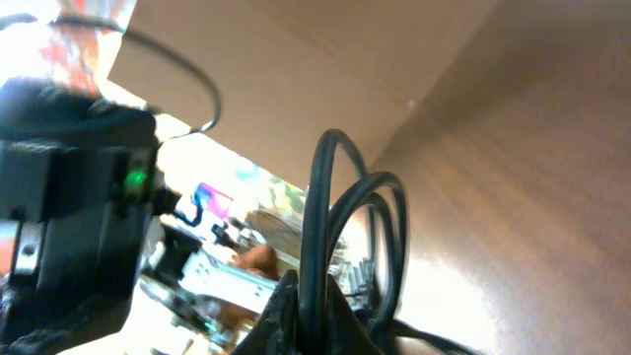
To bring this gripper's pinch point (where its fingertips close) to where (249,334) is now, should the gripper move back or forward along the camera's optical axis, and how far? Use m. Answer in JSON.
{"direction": "back", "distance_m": 0.035}

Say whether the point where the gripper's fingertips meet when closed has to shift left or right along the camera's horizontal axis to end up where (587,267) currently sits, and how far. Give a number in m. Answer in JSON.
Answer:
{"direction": "right", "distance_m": 0.293}

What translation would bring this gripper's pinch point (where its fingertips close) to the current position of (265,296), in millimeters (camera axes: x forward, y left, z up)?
(412, 75, -156)

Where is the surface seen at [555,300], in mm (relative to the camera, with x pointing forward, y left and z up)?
(349, -267, -137)

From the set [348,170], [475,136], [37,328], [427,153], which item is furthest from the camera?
[348,170]

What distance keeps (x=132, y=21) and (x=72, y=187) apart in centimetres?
86.0

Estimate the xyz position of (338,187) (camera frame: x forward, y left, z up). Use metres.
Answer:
(1.029, -0.082, -0.037)

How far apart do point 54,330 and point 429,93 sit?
0.938m

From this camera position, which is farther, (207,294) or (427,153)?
(427,153)

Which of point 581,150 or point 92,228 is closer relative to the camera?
point 92,228

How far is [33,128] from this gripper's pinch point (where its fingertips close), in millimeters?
138

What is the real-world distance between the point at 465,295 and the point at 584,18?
0.498m

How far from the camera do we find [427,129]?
0.811 m

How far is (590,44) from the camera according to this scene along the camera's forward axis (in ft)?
1.600

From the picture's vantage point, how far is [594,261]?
336mm

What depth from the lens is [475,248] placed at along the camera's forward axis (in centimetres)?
48.2

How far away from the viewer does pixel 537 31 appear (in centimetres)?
61.8

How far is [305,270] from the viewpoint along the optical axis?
0.266ft

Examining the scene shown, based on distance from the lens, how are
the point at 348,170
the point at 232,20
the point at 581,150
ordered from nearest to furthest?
the point at 581,150 < the point at 232,20 < the point at 348,170

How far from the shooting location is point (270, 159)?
1.011 metres

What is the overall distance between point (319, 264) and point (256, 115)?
90.8 cm

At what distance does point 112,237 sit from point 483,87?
2.408 feet

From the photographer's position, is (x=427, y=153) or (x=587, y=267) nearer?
(x=587, y=267)

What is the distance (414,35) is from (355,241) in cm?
58.1

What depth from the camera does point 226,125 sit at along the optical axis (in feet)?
3.150

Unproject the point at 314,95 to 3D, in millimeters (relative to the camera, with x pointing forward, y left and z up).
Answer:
(929, -3, 235)

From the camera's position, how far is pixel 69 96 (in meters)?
0.162
